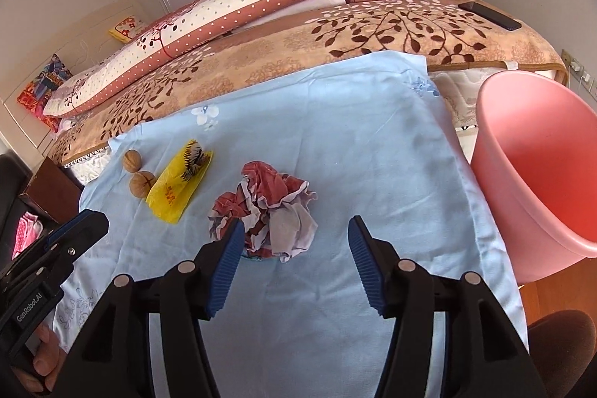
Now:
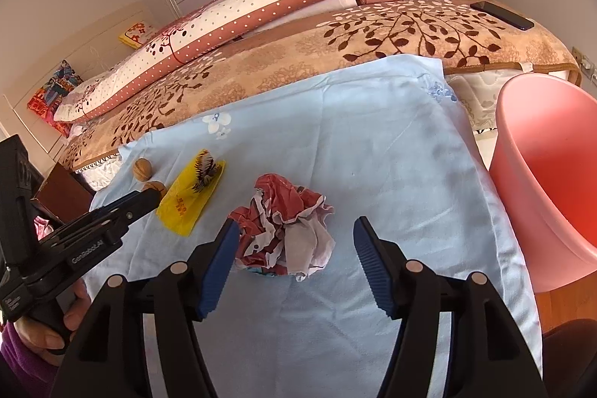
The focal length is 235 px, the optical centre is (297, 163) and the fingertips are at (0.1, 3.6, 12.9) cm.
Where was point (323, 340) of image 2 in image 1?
[306, 322]
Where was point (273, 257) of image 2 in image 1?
[258, 240]
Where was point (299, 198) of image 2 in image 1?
[283, 184]
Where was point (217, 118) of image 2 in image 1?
[206, 111]
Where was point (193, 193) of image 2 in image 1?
[182, 182]
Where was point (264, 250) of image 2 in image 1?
[249, 233]
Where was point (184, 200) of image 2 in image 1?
[173, 188]
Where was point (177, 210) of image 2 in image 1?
[166, 198]
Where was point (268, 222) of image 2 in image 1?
[254, 206]
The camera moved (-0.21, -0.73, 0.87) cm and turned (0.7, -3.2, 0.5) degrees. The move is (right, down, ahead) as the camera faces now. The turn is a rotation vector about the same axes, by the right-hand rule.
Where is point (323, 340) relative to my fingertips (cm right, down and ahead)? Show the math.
Match in image 1: (306, 322)
Lens distortion: too large to triangulate
Depth by eye ≈ 11.5 cm
Right of the camera ≈ 1.6 cm
Down from the camera ≈ 11.1 cm
Offset = (right, down, depth) − fingertips = (1.6, 11.1, 11.5) − (0.1, 3.6, 12.9) = (1.5, 7.5, -1.4) cm
Would closing now pinch that exact spot? no
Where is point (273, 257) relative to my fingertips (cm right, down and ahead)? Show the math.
Match in image 1: (258, 240)
Lens distortion: too large to triangulate
Depth by eye ≈ 14.3 cm
Right of the camera ≈ -1.6 cm
Down from the camera ≈ 6.1 cm
Offset = (right, down, depth) − fingertips = (-1.6, 6.1, 14.3) − (0.1, 3.6, 12.9) = (-1.7, 2.5, 1.4) cm
Would closing now pinch that exact spot? no
